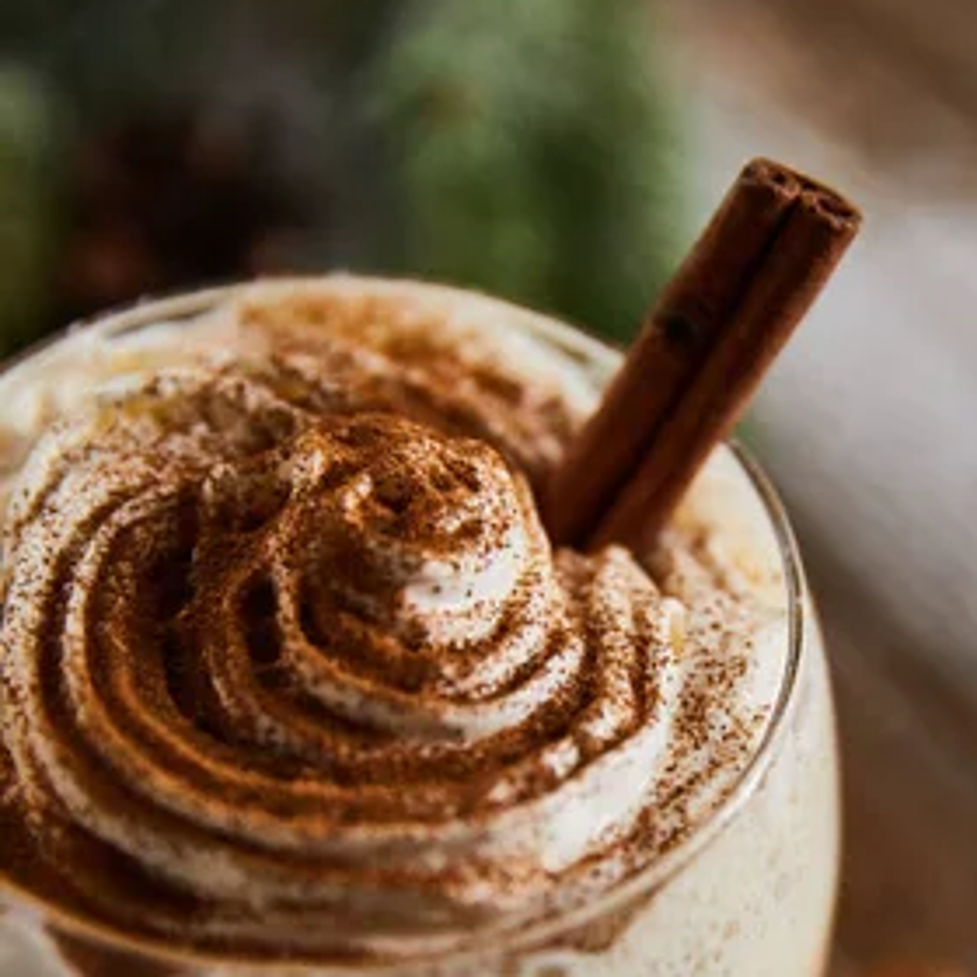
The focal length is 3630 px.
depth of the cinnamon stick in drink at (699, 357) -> Depth: 32 centimetres.
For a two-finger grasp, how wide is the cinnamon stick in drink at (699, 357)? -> Around 1 centimetre, I'd say.
